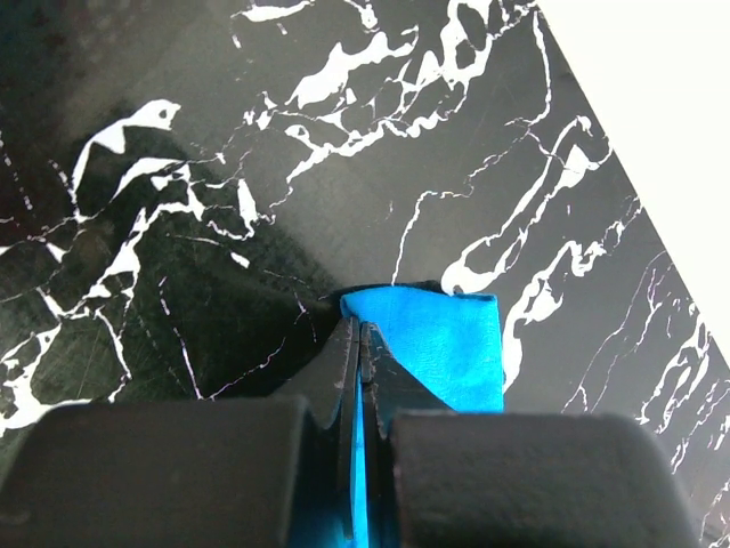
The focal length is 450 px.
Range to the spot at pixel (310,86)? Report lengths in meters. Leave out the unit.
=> 0.136
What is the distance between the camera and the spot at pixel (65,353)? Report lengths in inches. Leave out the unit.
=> 4.6
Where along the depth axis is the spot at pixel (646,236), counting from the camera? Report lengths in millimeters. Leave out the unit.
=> 228
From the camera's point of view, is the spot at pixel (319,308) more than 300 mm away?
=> No
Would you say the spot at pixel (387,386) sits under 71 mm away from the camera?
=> No
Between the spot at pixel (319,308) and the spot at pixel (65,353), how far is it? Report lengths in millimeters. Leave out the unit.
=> 72
